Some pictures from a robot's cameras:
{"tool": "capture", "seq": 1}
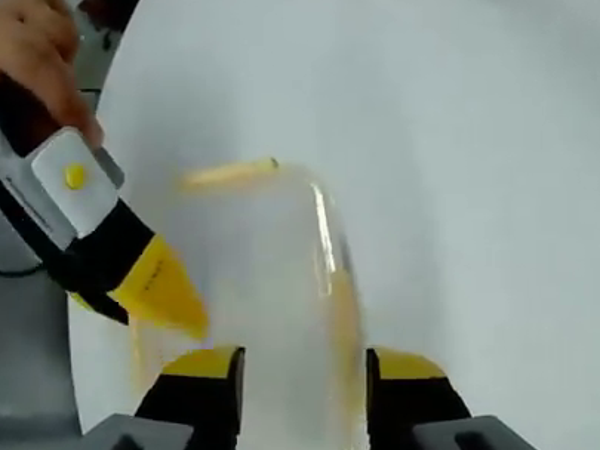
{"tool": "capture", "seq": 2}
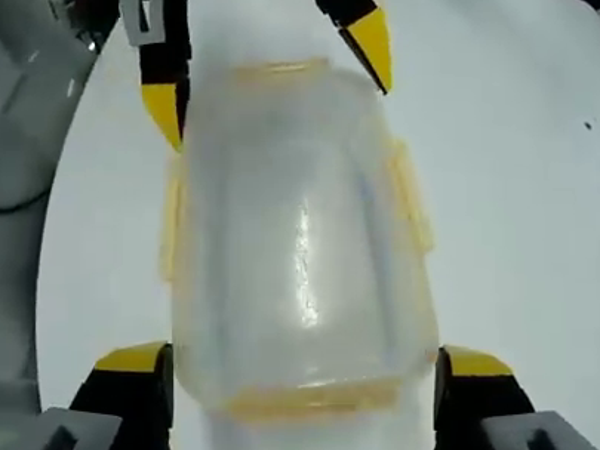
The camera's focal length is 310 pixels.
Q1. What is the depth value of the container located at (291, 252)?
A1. Depth: 162 mm.

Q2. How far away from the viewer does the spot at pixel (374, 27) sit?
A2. 129 mm.

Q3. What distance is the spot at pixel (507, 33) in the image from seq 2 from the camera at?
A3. It's about 306 mm away.

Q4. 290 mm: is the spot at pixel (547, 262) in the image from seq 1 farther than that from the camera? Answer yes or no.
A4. no

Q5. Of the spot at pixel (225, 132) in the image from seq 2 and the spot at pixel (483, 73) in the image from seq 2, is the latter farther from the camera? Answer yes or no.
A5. yes

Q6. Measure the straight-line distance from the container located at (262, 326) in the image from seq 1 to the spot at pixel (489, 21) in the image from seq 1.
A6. I'd say 354 mm.

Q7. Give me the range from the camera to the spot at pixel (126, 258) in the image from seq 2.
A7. 203 mm.

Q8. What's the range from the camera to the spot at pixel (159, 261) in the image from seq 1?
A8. I'd estimate 100 mm.

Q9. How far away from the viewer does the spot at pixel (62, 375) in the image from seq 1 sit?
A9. I'd estimate 240 mm.

